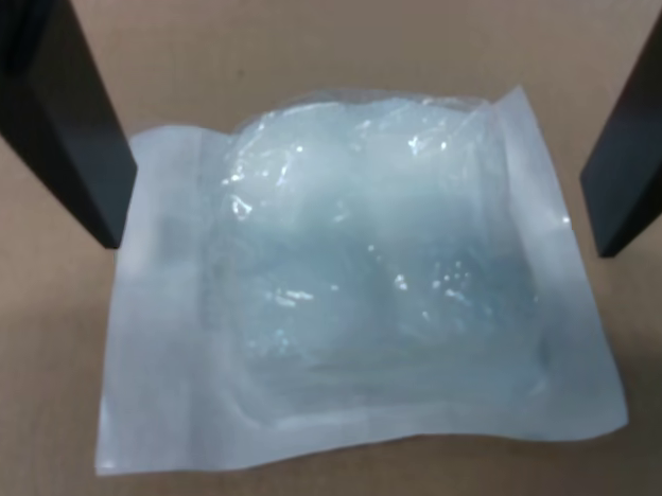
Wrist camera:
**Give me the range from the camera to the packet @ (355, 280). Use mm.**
The depth is 103mm.

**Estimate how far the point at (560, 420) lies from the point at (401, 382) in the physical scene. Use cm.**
It's about 3.0cm.

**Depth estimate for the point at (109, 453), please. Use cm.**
The camera is 11.4cm from the point at (109, 453).

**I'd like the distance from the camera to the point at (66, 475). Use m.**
Maybe 0.113m.

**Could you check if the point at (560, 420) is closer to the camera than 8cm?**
no

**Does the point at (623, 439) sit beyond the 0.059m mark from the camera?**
yes

